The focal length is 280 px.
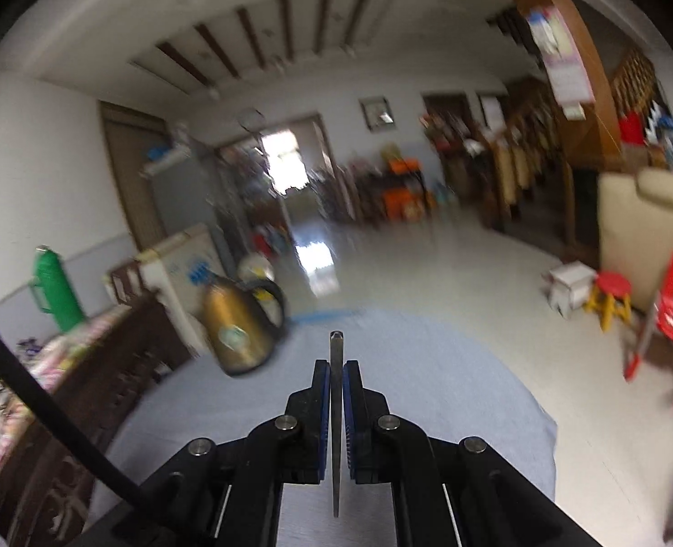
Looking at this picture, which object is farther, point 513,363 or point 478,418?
point 513,363

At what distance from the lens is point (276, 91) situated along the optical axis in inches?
146.40

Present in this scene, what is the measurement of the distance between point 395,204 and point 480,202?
4.726 ft

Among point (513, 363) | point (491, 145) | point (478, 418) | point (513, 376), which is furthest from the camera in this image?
point (491, 145)

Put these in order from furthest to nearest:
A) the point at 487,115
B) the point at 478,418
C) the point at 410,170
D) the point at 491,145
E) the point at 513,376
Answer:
the point at 487,115 > the point at 410,170 > the point at 491,145 > the point at 513,376 > the point at 478,418

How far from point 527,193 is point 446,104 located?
2524 mm

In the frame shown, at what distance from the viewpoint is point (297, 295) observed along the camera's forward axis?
251.3cm

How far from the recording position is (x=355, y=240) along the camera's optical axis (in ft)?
12.05

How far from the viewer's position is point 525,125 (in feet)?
7.29

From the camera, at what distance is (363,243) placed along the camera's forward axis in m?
3.48

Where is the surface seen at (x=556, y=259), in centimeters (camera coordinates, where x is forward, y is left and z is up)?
(179.6, -182.6, 15.5)

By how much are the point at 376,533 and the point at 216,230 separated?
2908 mm

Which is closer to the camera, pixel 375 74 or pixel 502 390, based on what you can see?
pixel 502 390

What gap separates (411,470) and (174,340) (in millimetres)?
1042

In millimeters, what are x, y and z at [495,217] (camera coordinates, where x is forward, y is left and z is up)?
(2683, -1750, 649)

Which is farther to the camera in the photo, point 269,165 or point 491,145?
point 269,165

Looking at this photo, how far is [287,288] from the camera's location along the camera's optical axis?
2732mm

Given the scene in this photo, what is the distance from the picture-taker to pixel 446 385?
0.42m

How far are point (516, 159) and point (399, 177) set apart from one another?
5.675ft

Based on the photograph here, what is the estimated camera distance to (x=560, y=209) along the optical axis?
6.169 ft

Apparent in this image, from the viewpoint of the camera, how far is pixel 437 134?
4117mm

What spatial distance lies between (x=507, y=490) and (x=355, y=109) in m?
4.76

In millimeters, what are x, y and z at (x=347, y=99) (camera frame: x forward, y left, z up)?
(3876, -190, 2813)
